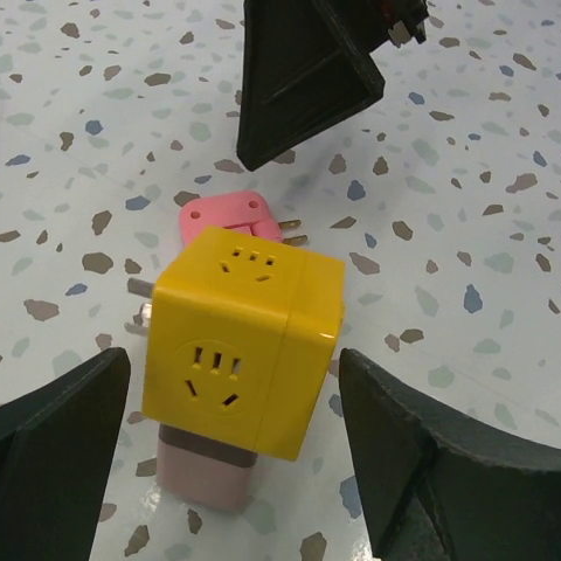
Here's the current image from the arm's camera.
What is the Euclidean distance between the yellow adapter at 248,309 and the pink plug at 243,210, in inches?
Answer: 5.9in
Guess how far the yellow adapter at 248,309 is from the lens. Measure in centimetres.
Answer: 13.3cm
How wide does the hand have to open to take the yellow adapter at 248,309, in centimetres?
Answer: 5.3cm
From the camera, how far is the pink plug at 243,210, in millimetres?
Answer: 274mm
